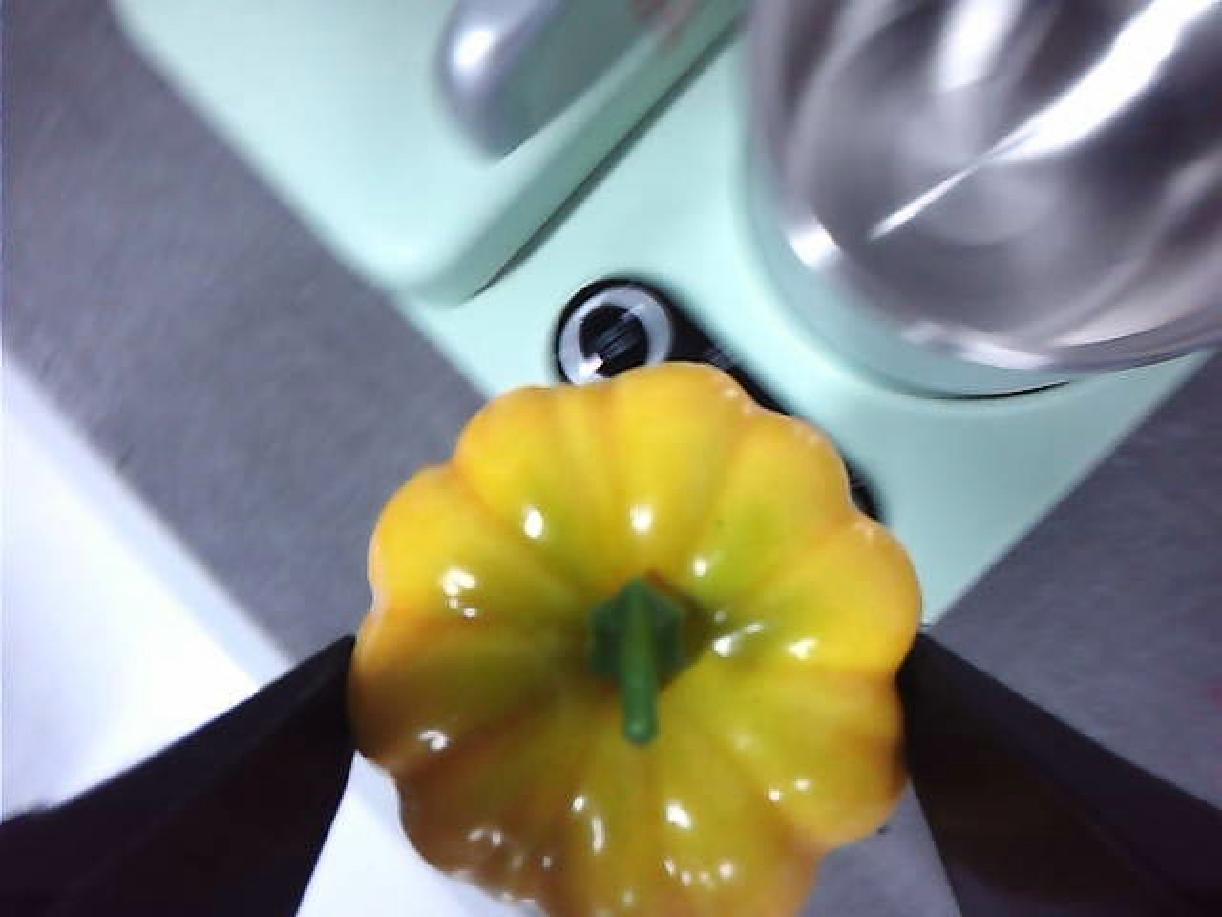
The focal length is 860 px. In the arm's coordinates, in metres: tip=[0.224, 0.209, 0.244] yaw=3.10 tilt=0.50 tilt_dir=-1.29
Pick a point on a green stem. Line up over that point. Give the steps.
Green stem: pixel (640, 656)
Spot straight below the gripper: (633, 662)
Error right in the picture ≈ 0.005 m
Error up in the picture ≈ 0.004 m
Picture right, in the arm's axes = (cos(yaw), sin(yaw)) = (cos(3.10), sin(3.10)) = (-0.999, 0.042)
Picture up, in the arm's axes = (-sin(yaw), cos(yaw)) = (-0.042, -0.999)
Move = error right · picture right + error up · picture up = 0.005 · (-0.999, 0.042) + 0.004 · (-0.042, -0.999) = (-0.005, -0.004) m
Target = tip + move = (0.224, 0.209) + (-0.005, -0.004) = (0.219, 0.205) m
Length of the move = √((-0.005)² + (-0.004)²) = 0.006 m
Lined up already (within 0.02 m)? 0.006 < 0.02, so yes
